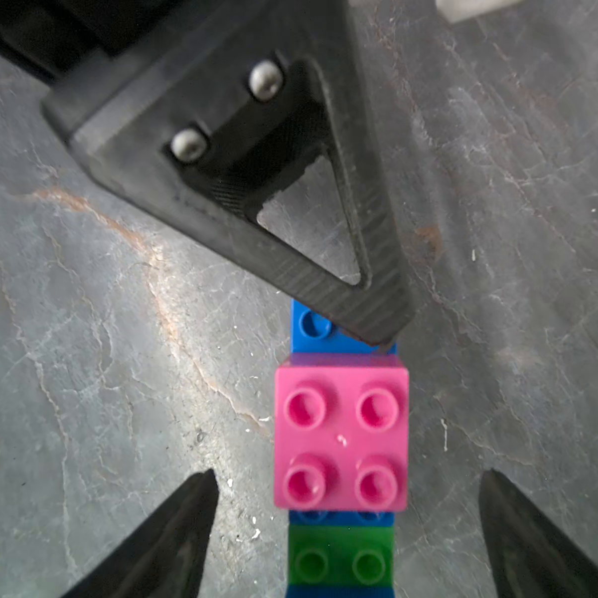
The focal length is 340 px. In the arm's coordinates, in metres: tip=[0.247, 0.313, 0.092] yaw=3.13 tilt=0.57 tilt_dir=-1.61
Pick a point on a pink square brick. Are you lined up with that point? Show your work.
Pink square brick: at (339, 395)
Spot straight below the gripper: (351, 489)
Gap right in the image ~ -0.003 m
Gap up in the image ~ 0.027 m
Image right, in the arm's axes = (cos(yaw), sin(yaw)) = (cos(3.13), sin(3.13)) = (-1.000, 0.012)
Image up, in the arm's axes = (-sin(yaw), cos(yaw)) = (-0.012, -1.000)
Move = gap right * image right + gap up * image up = -0.003 * (-1.000, 0.012) + 0.027 * (-0.012, -1.000) = (0.003, -0.027) m
New position = tip + move = (0.247, 0.313) + (0.003, -0.027) = (0.250, 0.286) m
Distance to move = sqrt(0.003**2 + (-0.027)**2) = 0.027 m
Lined up (within 0.02 m)? 0.027 >= 0.02, so no
